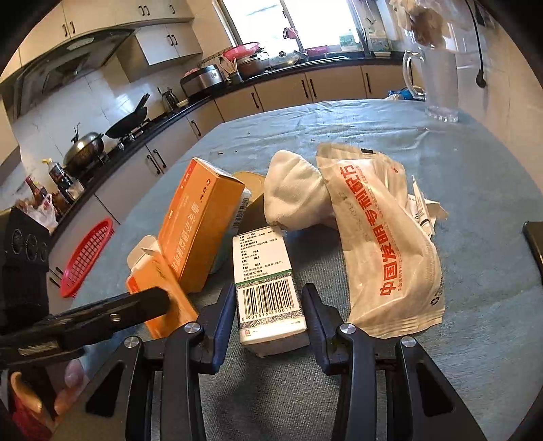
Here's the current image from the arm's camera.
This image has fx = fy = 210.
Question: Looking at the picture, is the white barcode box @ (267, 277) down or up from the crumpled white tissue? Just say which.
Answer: down

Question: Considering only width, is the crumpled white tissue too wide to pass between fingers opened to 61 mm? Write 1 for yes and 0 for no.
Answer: 0

